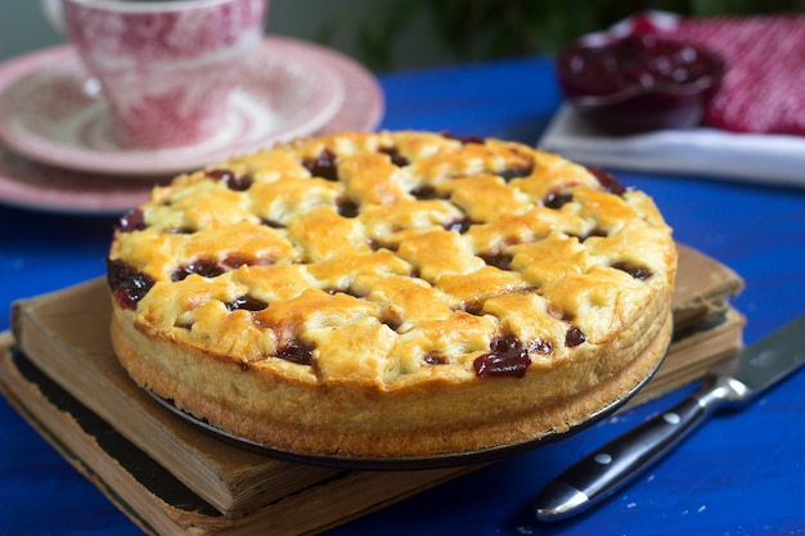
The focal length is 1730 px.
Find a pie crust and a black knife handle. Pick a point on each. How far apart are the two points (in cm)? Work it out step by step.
Pie crust: at (392, 293), depth ≈ 70.3 cm
Black knife handle: at (629, 455), depth ≈ 72.3 cm
Offset in the image plane ≈ 12.0 cm
Depth offset = 72.3 - 70.3 = 2.0 cm
Total distance = √(offset in the image plane² + depth offset²) = √(12.0² + 2.0²) = 12.2 cm
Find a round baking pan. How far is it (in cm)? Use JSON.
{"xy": [407, 460], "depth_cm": 66.7}
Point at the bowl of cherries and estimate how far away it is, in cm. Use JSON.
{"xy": [638, 81], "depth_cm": 106.5}
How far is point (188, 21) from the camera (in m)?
0.991
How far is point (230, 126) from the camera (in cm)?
108.4
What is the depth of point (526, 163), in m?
0.826
